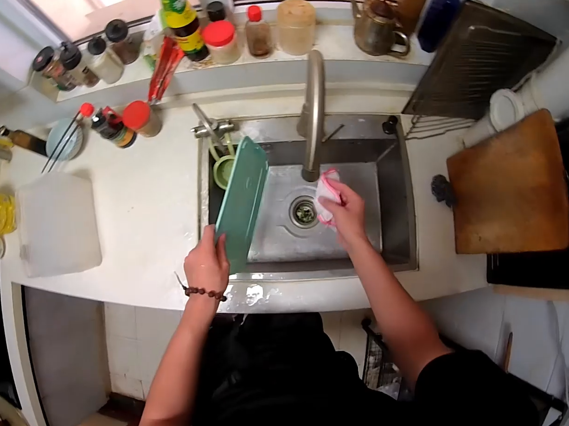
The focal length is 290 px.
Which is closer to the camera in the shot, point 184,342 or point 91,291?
point 184,342

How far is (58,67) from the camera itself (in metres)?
0.50

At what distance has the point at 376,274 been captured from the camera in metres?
0.49

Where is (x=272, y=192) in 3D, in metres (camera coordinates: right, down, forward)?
(-0.039, -0.070, 0.965)

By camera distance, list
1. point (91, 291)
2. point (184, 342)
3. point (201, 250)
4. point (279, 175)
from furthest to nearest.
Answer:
point (279, 175) → point (91, 291) → point (201, 250) → point (184, 342)

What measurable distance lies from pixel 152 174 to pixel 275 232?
0.45 metres

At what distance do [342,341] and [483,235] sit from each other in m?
1.03

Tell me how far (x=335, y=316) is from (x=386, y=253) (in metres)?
0.68

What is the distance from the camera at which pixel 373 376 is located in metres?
1.32

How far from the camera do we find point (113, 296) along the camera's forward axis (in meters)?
0.68

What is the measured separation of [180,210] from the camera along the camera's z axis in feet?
2.38

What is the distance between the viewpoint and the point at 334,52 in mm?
629

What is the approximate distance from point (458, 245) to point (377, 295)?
15.86 inches

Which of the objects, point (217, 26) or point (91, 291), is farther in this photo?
point (91, 291)

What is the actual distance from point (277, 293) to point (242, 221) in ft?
0.74

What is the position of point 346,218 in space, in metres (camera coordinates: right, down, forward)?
(0.119, 0.010, 0.534)

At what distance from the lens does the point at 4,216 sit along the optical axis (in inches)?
25.18

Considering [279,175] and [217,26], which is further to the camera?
[279,175]

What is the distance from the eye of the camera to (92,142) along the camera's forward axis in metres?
0.76

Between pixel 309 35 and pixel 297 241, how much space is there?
63.5 centimetres

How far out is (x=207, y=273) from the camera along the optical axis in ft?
1.53

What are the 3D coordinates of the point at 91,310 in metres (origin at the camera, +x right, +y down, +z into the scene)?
(-1.118, 0.612, 1.340)

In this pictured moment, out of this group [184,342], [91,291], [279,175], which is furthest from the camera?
[279,175]
